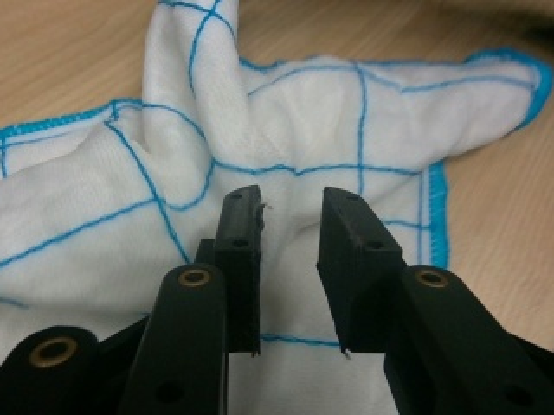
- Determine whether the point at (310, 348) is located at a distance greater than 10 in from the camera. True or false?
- false
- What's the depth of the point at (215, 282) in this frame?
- Estimated at 7.0 cm.
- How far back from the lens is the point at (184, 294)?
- Close to 6.6 cm.
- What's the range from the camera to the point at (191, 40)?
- Depth: 13.9 cm.
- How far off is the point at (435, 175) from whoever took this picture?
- The point at (435, 175) sits about 16.3 cm away.
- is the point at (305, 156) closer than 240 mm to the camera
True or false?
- true
